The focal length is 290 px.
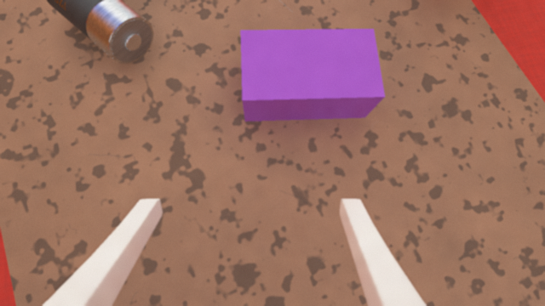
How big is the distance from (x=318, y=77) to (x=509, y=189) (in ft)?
0.481

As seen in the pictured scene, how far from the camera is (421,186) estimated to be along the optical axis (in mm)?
184

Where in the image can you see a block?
(309, 74)

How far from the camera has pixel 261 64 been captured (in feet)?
0.542

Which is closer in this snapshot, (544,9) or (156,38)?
(156,38)

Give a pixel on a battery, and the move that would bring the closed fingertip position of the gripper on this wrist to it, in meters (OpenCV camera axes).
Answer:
[109, 26], offset (-0.087, -0.094, 0.058)

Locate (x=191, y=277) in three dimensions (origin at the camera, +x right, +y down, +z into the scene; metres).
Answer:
(-0.047, 0.072, 0.163)

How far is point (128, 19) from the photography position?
0.169 metres

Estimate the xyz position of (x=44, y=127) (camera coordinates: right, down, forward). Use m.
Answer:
(-0.146, -0.017, 0.182)

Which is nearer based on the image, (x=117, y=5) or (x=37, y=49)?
(x=117, y=5)

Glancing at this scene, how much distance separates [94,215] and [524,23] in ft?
1.106

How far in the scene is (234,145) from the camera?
18.5cm

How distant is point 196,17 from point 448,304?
0.819 ft

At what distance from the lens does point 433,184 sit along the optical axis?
18.5 centimetres

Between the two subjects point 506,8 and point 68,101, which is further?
point 506,8

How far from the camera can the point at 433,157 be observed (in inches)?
7.45

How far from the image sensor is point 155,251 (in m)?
0.166

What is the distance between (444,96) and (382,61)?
0.162 ft

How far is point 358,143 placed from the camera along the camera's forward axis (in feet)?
0.621
